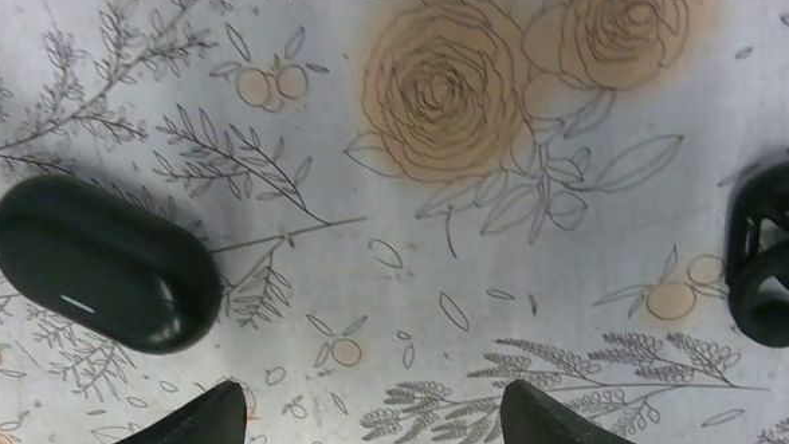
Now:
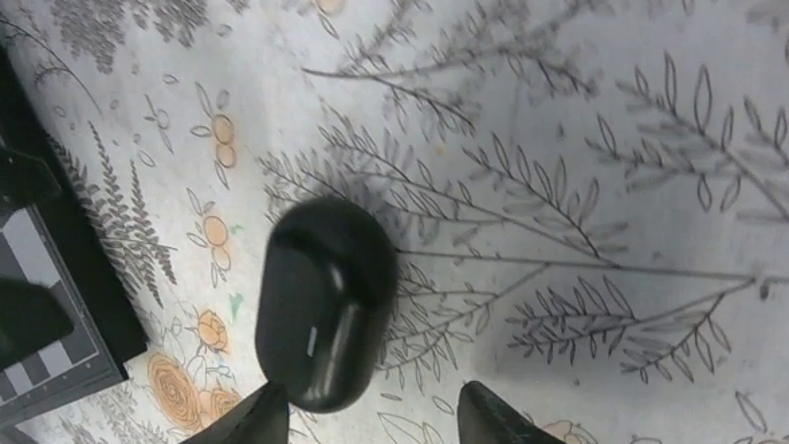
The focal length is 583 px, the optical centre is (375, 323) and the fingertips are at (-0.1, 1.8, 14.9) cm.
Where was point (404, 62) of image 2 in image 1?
[7, 137]
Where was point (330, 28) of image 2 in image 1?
out of view
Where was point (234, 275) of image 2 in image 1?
out of view
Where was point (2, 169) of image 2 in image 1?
out of view
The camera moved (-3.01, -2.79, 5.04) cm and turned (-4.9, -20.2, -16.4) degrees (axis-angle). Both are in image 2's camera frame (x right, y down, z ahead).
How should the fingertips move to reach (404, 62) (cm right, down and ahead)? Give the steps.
In image 1: (7, 137)
Lens distortion: small
With the camera's turn undone = (7, 137) rotated by (4.9, 20.2, 16.4) degrees = (305, 47)
Parallax in x = 305 − 404 = -99 px
Pixels from centre = 305 − 375 = -70 px
Depth = (focal length × move right − pixels from centre × move ahead) ÷ parallax = (583 × (-3.01) − (-70) × 5.04) ÷ (-99) = (-1754.83 − (-352.8)) ÷ (-99) = -1402.03 ÷ (-99) = 14.2 cm
Right of the camera = (x − centre x) × depth ÷ focal length = (404 − 375) × 14.2 ÷ 583 = 0.7 cm
Down from the camera = (y − centre y) × depth ÷ focal length = (62 − 323) × 14.2 ÷ 583 = -6.4 cm
Offset = (right, down, depth) − fingertips = (0.7, -6.4, 14.2) − (-0.1, 1.8, 14.9) = (0.8, -8.2, -0.7) cm
Is that point where the fingertips would close? no
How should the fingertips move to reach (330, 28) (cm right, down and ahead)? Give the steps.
In image 1: out of view, so can't triangulate
Depth ≈ 14.4 cm
Right of the camera = (x − centre x) × depth ÷ focal length = (330 − 375) × 14.4 ÷ 583 = -1.1 cm
Down from the camera = (y − centre y) × depth ÷ focal length = (28 − 323) × 14.4 ÷ 583 = -7.3 cm
Offset = (right, down, depth) − fingertips = (-1.1, -7.3, 14.4) − (-0.1, 1.8, 14.9) = (-1.0, -9.1, -0.5) cm
Is that point where the fingertips would close? no
